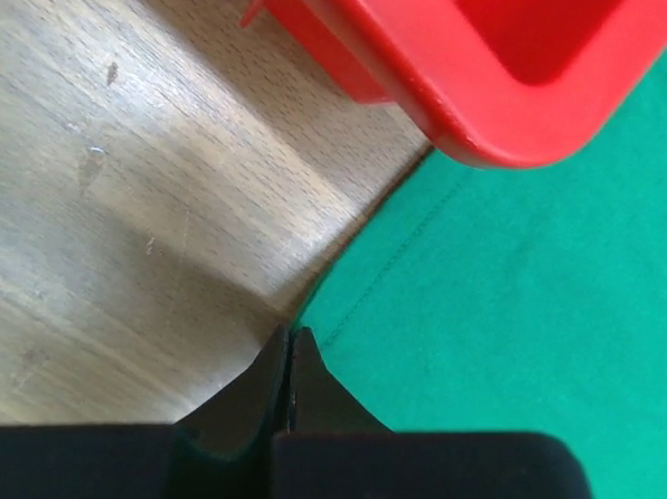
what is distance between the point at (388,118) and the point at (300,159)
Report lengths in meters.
The distance is about 0.031 m.
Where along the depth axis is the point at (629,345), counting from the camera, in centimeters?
That's 21.5 cm.
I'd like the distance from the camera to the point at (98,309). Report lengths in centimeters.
Maybe 14.4 cm.
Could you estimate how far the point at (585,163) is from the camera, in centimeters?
Around 19.2 cm.
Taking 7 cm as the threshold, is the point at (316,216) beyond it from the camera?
yes
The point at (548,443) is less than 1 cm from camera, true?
no
